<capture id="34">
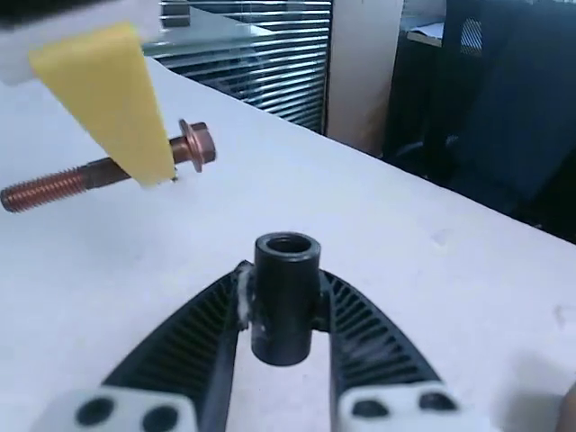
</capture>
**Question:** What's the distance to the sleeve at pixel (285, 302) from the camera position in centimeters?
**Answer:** 12.1 centimetres.

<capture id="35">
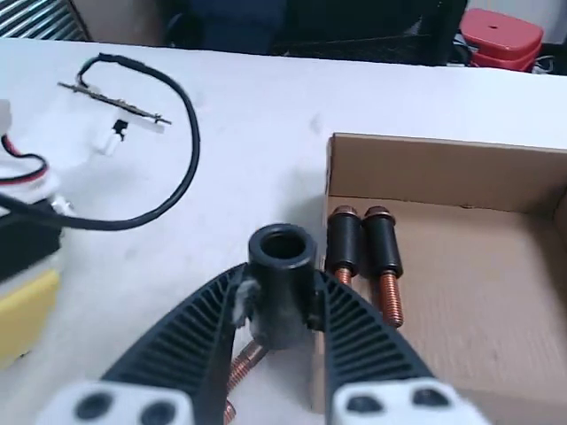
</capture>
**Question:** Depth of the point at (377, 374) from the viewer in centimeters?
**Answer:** 8.5 centimetres.

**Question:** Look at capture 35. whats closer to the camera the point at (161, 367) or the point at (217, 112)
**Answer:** The point at (161, 367).

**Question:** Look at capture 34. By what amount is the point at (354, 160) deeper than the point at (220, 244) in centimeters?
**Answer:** 17.7 centimetres.

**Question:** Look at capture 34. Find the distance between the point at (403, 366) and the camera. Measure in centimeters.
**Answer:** 8.9 centimetres.

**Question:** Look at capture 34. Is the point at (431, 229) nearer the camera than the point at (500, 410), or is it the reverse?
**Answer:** The point at (500, 410).

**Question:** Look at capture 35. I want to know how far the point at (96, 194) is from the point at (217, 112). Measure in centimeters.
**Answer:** 12.5 centimetres.

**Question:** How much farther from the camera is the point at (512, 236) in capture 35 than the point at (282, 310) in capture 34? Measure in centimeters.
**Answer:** 13.8 centimetres.

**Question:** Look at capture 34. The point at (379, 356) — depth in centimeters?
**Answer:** 9.3 centimetres.

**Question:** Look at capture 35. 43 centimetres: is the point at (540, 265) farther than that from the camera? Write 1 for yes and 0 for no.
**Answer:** 0

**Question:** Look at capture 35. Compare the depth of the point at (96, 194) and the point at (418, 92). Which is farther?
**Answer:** The point at (418, 92).

